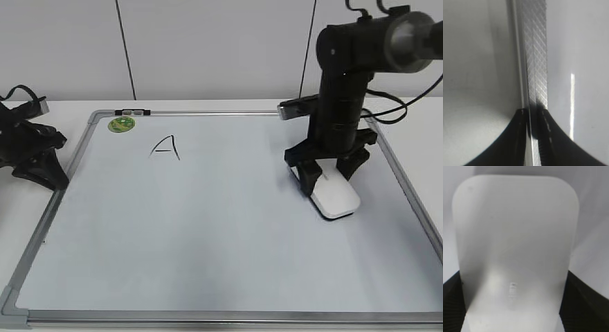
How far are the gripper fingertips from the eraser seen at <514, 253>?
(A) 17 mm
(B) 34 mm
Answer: B
